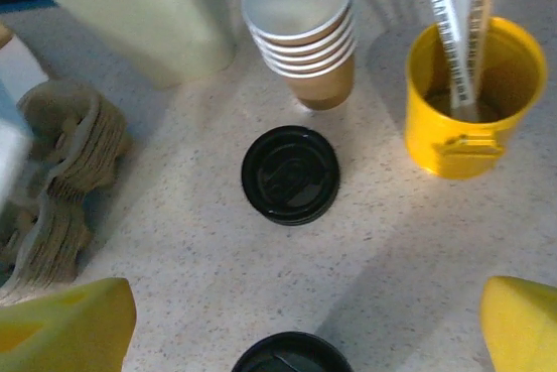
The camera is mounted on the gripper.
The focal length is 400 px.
> Could you check whether the gripper is right or left of the yellow pot near 471,107 in this image?
left
> Where the loose black lid near 290,174 is the reference, is the yellow pot near 471,107 right or left of it in the photo?
right
> Would a 4.7 in advance of the gripper push its fingertips past the spot where they're even with the loose black lid near 290,174?
no
